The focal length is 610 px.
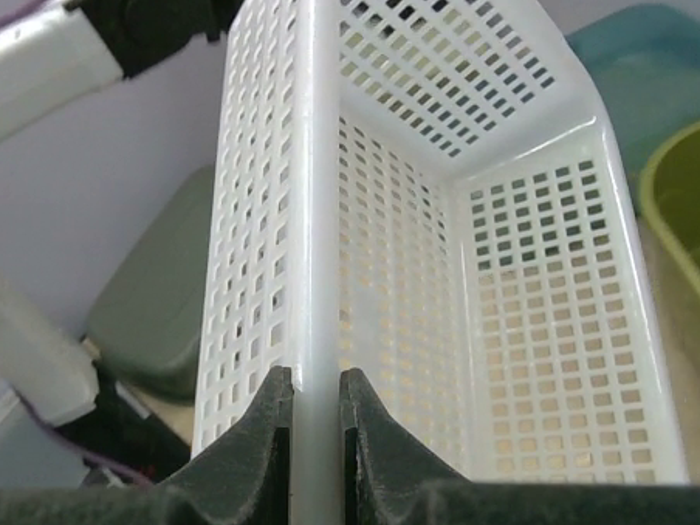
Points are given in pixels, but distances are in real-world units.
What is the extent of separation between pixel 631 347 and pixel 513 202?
10.7 cm

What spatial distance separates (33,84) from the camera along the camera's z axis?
0.386m

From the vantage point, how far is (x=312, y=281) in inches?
5.18

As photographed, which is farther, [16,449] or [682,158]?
[16,449]

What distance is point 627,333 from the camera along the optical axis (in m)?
0.290

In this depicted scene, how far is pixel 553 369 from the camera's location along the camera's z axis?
11.84 inches

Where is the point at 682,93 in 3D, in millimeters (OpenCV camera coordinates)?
(373, -189, 713)

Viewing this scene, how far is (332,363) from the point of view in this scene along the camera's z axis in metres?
0.131

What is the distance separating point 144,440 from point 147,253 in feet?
0.947

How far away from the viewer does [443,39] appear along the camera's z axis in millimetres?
299

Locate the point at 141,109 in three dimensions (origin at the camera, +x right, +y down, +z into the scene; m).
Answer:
(-0.300, -0.219, 0.877)

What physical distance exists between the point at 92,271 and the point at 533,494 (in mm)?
953

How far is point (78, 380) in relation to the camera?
1.862 ft

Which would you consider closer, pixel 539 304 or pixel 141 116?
pixel 539 304

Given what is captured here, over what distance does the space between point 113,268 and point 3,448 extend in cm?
30.3

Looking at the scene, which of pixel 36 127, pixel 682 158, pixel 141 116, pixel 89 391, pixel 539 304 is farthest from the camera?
pixel 141 116

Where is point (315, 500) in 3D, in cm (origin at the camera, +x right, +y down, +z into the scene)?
(-0.7, 4.9, 12.1)

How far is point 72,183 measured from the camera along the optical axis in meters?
0.836

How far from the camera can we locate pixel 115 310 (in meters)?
0.802

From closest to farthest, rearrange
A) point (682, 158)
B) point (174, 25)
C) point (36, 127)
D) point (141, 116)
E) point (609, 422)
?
point (609, 422), point (174, 25), point (682, 158), point (36, 127), point (141, 116)

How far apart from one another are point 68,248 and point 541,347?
29.53 inches

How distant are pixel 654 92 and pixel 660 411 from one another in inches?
22.36

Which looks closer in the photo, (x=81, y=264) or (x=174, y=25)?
(x=174, y=25)
